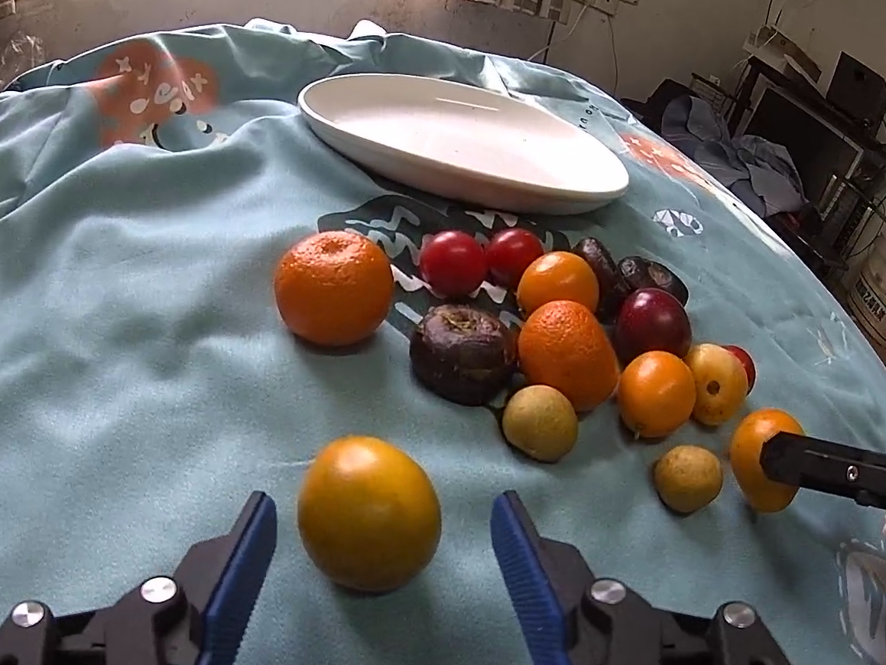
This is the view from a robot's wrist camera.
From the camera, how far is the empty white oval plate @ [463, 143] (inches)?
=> 13.6 inches
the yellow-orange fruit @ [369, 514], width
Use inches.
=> 1.6 inches
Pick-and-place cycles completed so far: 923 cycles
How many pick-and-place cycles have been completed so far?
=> 923 cycles
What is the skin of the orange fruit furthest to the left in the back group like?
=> Its skin is dimpled and slightly bumpy, like orange peel.
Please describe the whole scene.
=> A group of small round fruits and other produce in orange, red, brown and tan sits on a light blue-green patterned cloth, with white tableware behind them. Dark gripper fingers with blue inner pads reach in from the bottom around a yellow-orange fruit, and another dark gripper is at the right edge. Behind the cloth there is a plain wall and a cluttered area on the right.
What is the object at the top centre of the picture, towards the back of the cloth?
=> It is an empty white oval plate.
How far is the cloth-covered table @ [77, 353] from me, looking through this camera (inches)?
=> 6.2 inches
